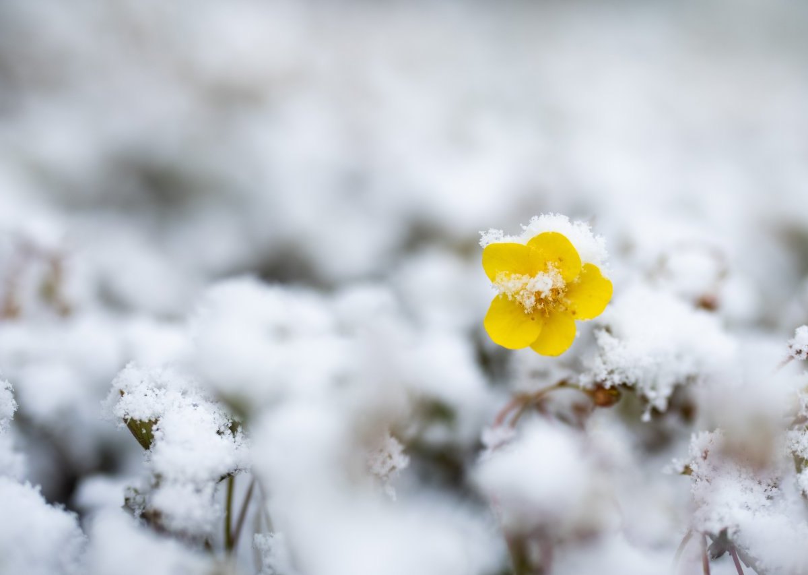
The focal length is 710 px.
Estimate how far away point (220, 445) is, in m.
0.10
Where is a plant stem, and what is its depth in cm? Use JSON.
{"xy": [229, 514], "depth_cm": 11.1}
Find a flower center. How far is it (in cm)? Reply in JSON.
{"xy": [533, 288], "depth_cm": 11.0}
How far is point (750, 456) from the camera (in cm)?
10.9
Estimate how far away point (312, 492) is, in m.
0.12
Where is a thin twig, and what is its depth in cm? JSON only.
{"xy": [242, 513], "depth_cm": 11.3}
